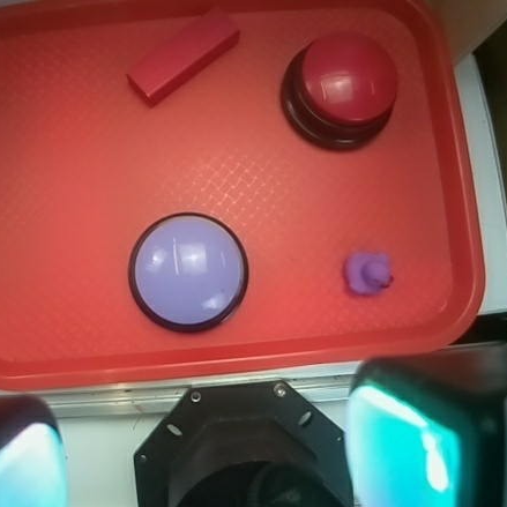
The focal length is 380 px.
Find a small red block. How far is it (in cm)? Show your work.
Pixel: (184, 56)
Opposite edges: (171, 38), (196, 72)
Apparent size = sqrt((196 - 171)^2 + (72 - 38)^2) = 42 px
Physical size ≈ 3.3 cm
Distance = focal length * physical size / apparent size = 380 * 3.3 / 42 = 29.9 cm
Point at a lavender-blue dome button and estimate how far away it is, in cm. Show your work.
Pixel: (191, 271)
Opposite edges: (188, 213), (188, 332)
Apparent size = 332 - 213 = 119 px
Physical size ≈ 8.4 cm
Distance = focal length * physical size / apparent size = 380 * 8.4 / 119 = 26.8 cm
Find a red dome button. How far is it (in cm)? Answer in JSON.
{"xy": [344, 84], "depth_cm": 26.7}
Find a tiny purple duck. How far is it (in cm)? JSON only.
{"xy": [367, 274], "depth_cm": 28.4}
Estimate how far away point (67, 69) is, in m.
0.301
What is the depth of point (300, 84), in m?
0.276
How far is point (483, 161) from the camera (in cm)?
31.4
